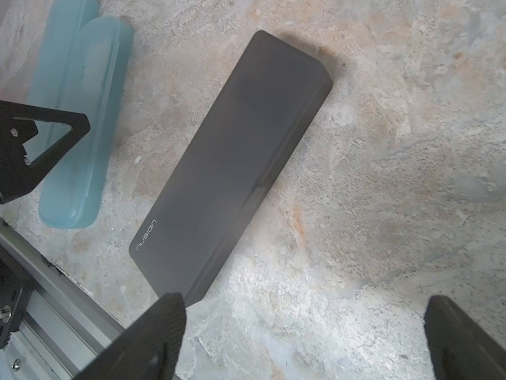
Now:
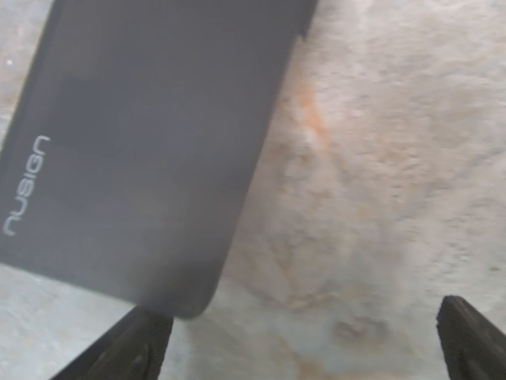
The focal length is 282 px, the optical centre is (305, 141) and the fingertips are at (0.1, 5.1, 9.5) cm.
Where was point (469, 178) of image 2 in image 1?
[390, 283]
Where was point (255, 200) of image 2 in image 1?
[265, 263]
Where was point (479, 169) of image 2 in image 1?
[398, 279]
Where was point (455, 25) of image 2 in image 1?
[389, 180]
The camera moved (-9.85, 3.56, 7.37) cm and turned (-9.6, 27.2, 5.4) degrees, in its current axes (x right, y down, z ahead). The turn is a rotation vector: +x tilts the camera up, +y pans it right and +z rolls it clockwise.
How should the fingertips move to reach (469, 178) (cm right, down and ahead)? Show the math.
Same point in image 1: (390, 283)
Lens distortion: small
With the camera's turn undone = (390, 283) rotated by (9.6, -27.2, -5.4) degrees = (262, 222)
Disparity in x = 262 − 469 = -207 px
Pixels from centre = 262 − 305 = -43 px
Depth = (focal length × move right − pixels from centre × move ahead) ÷ disparity = (282 × (-9.85) − (-43) × 7.37) ÷ (-207) = (-2777.7 − (-316.91)) ÷ (-207) = -2460.79 ÷ (-207) = 11.9 cm
Right of the camera = (x − centre x) × depth ÷ focal length = (469 − 305) × 11.9 ÷ 282 = 6.9 cm
Down from the camera = (y − centre y) × depth ÷ focal length = (178 − 141) × 11.9 ÷ 282 = 1.6 cm
From the fingertips = (right, down, depth) − fingertips = (6.9, 1.6, 11.9) − (0.1, 5.1, 9.5) = (6.8, -3.5, 2.4) cm
Is that point where the fingertips would close? no
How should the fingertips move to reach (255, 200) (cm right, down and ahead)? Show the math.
Same point in image 1: (265, 263)
Lens distortion: small
With the camera's turn undone = (265, 263) rotated by (9.6, -27.2, -5.4) degrees = (126, 237)
Disparity in x = 126 − 255 = -129 px
Pixels from centre = 126 − 305 = -179 px
Depth = (focal length × move right − pixels from centre × move ahead) ÷ disparity = (282 × (-9.85) − (-179) × 7.37) ÷ (-129) = (-2777.7 − (-1319.23)) ÷ (-129) = -1458.47 ÷ (-129) = 11.3 cm
Right of the camera ≈ -2.0 cm
Down from the camera ≈ 2.2 cm
From the fingertips = (right, down, depth) − fingertips = (-2.0, 2.2, 11.3) − (0.1, 5.1, 9.5) = (-2.1, -2.9, 1.8) cm
Is that point where the fingertips would close? no
